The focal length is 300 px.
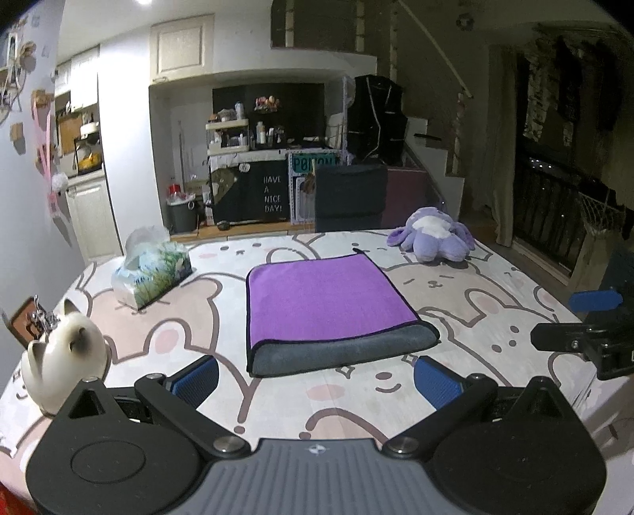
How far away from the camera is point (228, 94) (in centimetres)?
205.7

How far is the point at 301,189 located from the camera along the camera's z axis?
2.229 meters

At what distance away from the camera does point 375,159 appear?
215.1 centimetres

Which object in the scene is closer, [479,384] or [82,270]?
[479,384]

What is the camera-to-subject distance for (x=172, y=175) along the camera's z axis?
224.3 centimetres

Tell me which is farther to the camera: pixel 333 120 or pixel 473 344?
pixel 333 120

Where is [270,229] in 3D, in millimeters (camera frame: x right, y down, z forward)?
(-368, -477, 2335)

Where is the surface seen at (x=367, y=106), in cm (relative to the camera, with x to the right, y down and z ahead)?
(38.4, -137.4, 190.2)

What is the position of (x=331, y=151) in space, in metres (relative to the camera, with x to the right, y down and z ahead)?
(0.122, -1.072, 2.130)

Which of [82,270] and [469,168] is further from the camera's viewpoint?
[469,168]

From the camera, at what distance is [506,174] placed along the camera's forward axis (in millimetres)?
2538

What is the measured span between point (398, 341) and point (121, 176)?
2.358 meters

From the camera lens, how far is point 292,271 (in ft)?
2.143

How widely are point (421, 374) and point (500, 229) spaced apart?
10.956ft

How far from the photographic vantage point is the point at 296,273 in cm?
64.9

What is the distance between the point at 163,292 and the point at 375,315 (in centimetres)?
44.4

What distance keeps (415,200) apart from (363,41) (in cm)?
137.4

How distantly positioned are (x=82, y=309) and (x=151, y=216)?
1.845 m

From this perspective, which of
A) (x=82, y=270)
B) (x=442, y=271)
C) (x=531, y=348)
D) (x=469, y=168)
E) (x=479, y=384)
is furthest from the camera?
(x=469, y=168)

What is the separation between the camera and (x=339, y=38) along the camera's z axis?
164.2 cm

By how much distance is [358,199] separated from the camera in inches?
57.59

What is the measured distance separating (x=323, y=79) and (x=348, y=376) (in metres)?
2.507

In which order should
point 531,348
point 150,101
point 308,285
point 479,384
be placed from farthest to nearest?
point 150,101 > point 308,285 > point 531,348 > point 479,384
